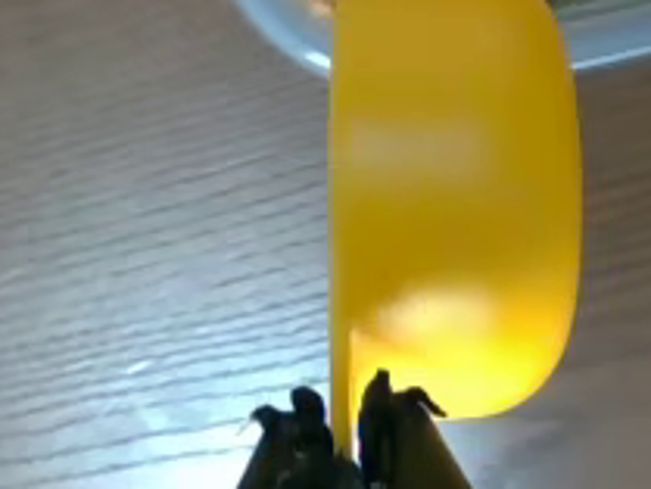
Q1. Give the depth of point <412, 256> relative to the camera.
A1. 10.7 cm

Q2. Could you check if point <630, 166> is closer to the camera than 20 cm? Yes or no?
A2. no

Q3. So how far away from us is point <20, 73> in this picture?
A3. 28.4 cm

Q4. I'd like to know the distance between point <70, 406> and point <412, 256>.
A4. 23.0 cm

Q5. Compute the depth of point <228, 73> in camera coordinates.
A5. 28.4 cm

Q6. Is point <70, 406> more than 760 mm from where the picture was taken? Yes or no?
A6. no

